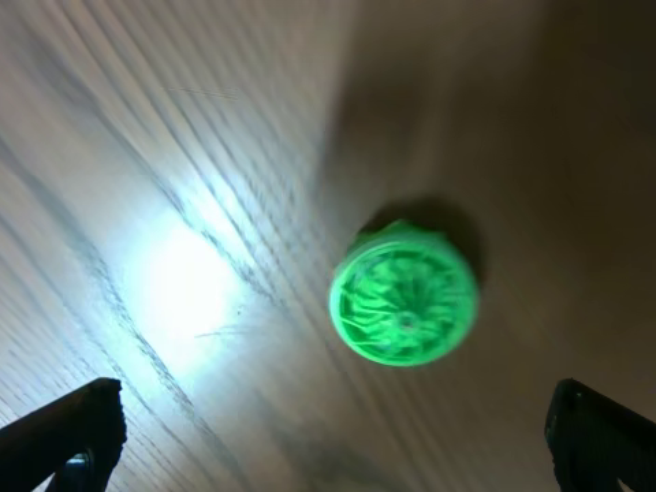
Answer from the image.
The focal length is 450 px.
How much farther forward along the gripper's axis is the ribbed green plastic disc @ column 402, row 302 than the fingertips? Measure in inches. Looks like 2.5 in.
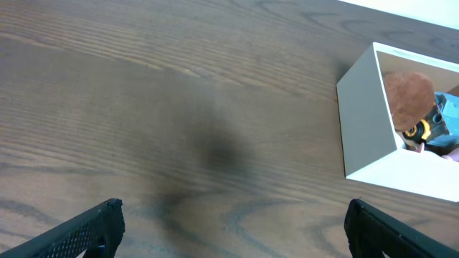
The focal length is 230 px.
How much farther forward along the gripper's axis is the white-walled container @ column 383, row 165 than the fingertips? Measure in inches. Looks like 6.6 in.
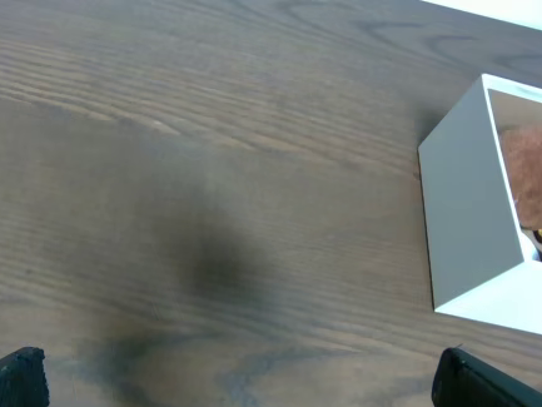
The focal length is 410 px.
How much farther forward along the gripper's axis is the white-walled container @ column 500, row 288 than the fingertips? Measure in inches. Looks like 6.6 in.
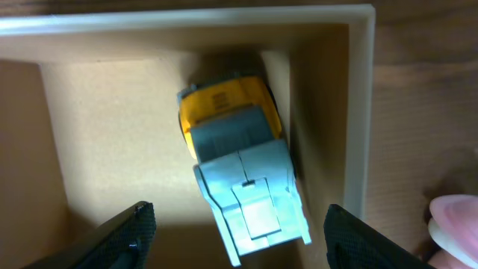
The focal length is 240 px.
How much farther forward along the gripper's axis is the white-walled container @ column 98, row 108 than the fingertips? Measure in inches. Looks like 3.9 in.
